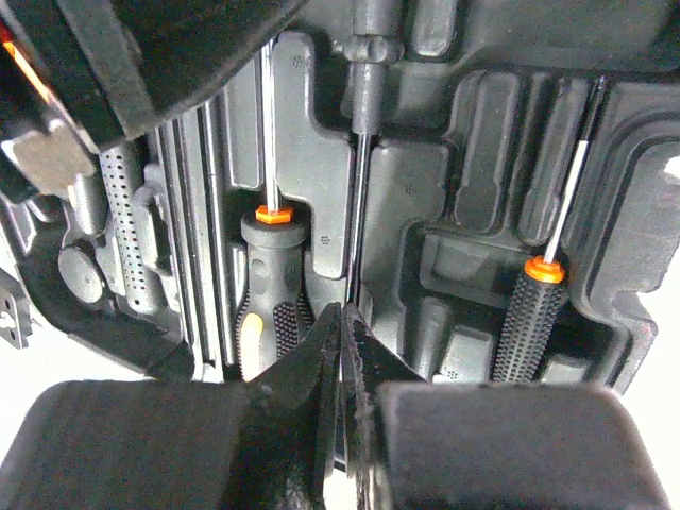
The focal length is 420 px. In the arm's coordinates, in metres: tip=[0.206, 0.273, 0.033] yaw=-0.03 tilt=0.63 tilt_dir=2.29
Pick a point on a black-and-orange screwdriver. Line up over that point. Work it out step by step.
Black-and-orange screwdriver: at (539, 287)
Spot straight below the gripper: (346, 306)
Error right in the picture ≈ 0.061 m
Error up in the picture ≈ 0.024 m
Picture right, in the arm's axes = (cos(yaw), sin(yaw)) = (cos(-0.03), sin(-0.03)) = (1.000, -0.030)
Picture up, in the arm's axes = (-sin(yaw), cos(yaw)) = (0.030, 1.000)
Move = error right × picture right + error up × picture up = 0.061 × (1.000, -0.030) + 0.024 × (0.030, 1.000) = (0.062, 0.022) m
New position = tip + move = (0.206, 0.273) + (0.062, 0.022) = (0.268, 0.295) m
Length of the move = √(0.062² + 0.022²) = 0.066 m
Lined up before moving (within 0.02 m)? 0.066 ≥ 0.02, so no
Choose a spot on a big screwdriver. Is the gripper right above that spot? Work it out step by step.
Big screwdriver: at (274, 313)
Spot straight below the gripper: (346, 306)
Error right in the picture ≈ -0.029 m
Error up in the picture ≈ -0.008 m
Picture right, in the arm's axes = (cos(yaw), sin(yaw)) = (cos(-0.03), sin(-0.03)) = (1.000, -0.030)
Picture up, in the arm's axes = (-sin(yaw), cos(yaw)) = (0.030, 1.000)
Move = error right × picture right + error up × picture up = -0.029 × (1.000, -0.030) + (-0.008) × (0.030, 1.000) = (-0.029, -0.007) m
New position = tip + move = (0.206, 0.273) + (-0.029, -0.007) = (0.177, 0.266) m
Length of the move = √((-0.029)² + (-0.007)²) = 0.030 m
Lined up (within 0.02 m)? 0.030 ≥ 0.02, so no
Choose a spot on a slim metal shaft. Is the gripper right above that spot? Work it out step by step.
Slim metal shaft: at (272, 204)
Spot straight below the gripper: (346, 306)
Error right in the picture ≈ -0.029 m
Error up in the picture ≈ 0.035 m
Picture right, in the arm's axes = (cos(yaw), sin(yaw)) = (cos(-0.03), sin(-0.03)) = (1.000, -0.030)
Picture up, in the arm's axes = (-sin(yaw), cos(yaw)) = (0.030, 1.000)
Move = error right × picture right + error up × picture up = -0.029 × (1.000, -0.030) + 0.035 × (0.030, 1.000) = (-0.028, 0.036) m
New position = tip + move = (0.206, 0.273) + (-0.028, 0.036) = (0.178, 0.309) m
Length of the move = √((-0.028)² + 0.036²) = 0.046 m
Lined up (within 0.02 m)? 0.046 ≥ 0.02, so no
